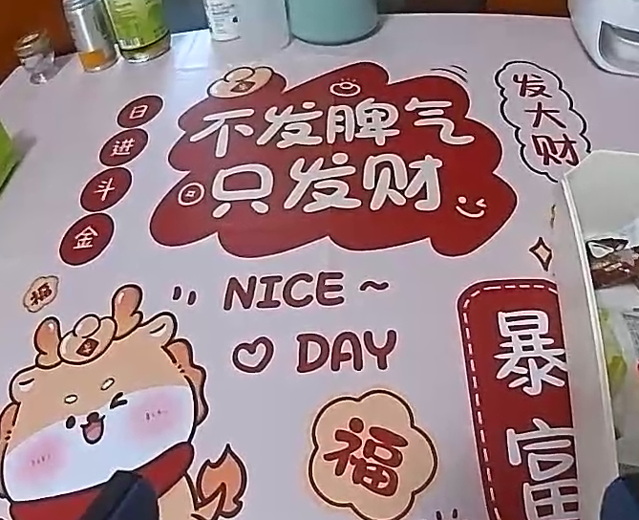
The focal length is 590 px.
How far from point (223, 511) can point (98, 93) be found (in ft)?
1.833

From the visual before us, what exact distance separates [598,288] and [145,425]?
34.3cm

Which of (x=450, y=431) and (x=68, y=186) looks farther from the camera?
(x=68, y=186)

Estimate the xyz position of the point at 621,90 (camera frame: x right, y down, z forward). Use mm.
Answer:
(337, -202, 588)

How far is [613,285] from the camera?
404mm

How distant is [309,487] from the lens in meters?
0.340

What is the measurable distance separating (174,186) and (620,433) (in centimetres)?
43.3

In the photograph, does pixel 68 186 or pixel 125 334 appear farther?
pixel 68 186

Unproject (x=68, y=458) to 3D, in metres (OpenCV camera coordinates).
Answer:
(-0.179, 0.134, 0.369)

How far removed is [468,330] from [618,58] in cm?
42.1

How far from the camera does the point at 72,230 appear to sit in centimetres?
52.4

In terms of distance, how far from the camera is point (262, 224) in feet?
1.622

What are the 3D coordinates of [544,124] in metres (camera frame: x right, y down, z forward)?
(0.223, -0.140, 0.552)

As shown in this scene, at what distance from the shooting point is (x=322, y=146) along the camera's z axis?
0.557 m

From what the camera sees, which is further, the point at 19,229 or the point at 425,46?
the point at 425,46

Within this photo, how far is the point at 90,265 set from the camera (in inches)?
19.26

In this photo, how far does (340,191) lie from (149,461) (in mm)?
275

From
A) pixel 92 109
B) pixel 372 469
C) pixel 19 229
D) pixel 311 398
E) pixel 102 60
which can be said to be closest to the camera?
pixel 372 469

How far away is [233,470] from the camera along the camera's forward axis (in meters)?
0.353

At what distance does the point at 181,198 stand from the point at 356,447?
11.42 inches

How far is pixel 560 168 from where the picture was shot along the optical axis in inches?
19.89

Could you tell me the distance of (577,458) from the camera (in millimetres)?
321

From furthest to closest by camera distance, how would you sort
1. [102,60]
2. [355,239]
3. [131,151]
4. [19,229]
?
1. [102,60]
2. [131,151]
3. [19,229]
4. [355,239]
